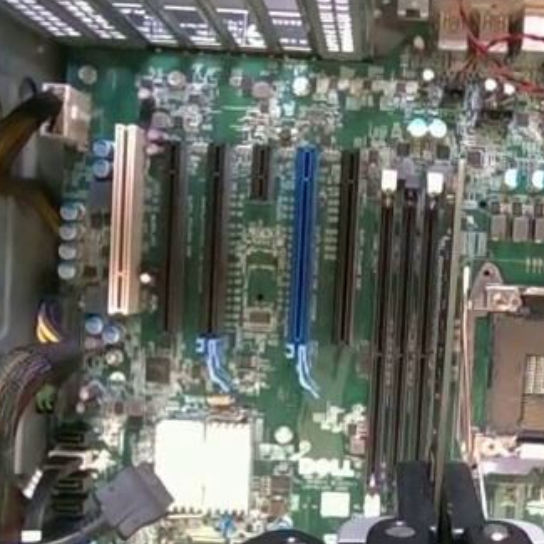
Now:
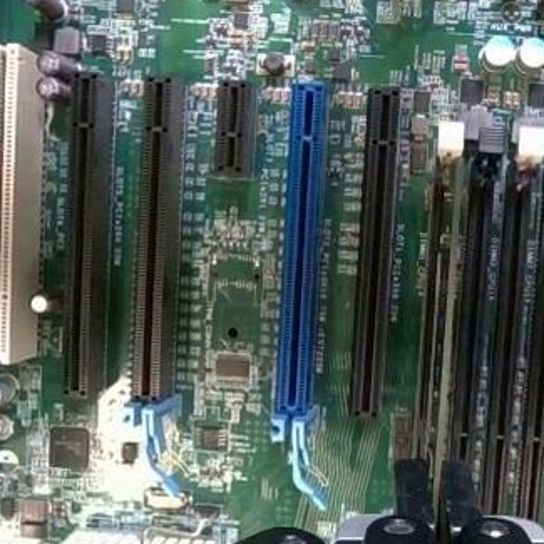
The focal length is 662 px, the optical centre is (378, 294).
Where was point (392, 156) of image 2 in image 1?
[356, 189]
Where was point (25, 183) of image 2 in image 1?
[136, 206]
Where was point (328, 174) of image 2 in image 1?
[318, 200]
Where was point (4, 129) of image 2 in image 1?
[126, 175]
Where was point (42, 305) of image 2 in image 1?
[147, 279]
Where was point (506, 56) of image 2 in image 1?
[422, 130]
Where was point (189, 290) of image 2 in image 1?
[234, 270]
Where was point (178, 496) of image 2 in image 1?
[226, 397]
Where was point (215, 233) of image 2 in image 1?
[249, 235]
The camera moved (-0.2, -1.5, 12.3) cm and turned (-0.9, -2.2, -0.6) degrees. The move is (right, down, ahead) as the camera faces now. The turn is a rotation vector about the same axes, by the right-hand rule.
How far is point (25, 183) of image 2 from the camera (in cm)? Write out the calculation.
In image 1: (136, 206)
Lens distortion: small
Corrected for the turn = (136, 206) rotated by (0.9, 2.2, 0.6) degrees = (165, 194)
Disparity in x = 165 - 25 = 140 px
Pixels from centre = 165 - 378 = -213 px
Depth = (focal length * move right - pixels from centre * move ahead) / disparity = (662 * (-0.2) - (-213) * 12.3) / 140 = (-132.4 - (-2619.9)) / 140 = 2487.5 / 140 = 17.8 cm
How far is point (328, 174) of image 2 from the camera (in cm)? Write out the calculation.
In image 1: (318, 200)
Lens distortion: small
Corrected for the turn = (318, 200) rotated by (0.9, 2.2, 0.6) degrees = (344, 189)
Disparity in x = 344 - 328 = 16 px
Pixels from centre = 344 - 378 = -34 px
Depth = (focal length * move right - pixels from centre * move ahead) / disparity = (662 * (-0.2) - (-34) * 12.3) / 16 = (-132.4 - (-418.2)) / 16 = 285.8 / 16 = 17.9 cm
